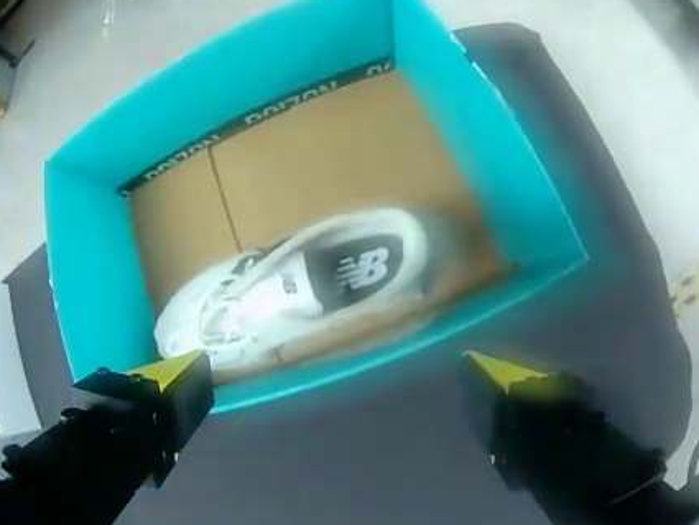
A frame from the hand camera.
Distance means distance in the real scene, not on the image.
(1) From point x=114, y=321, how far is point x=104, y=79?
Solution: 196.8cm
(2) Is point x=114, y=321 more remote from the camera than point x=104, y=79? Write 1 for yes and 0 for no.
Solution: 0
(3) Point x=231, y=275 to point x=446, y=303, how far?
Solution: 20.6cm
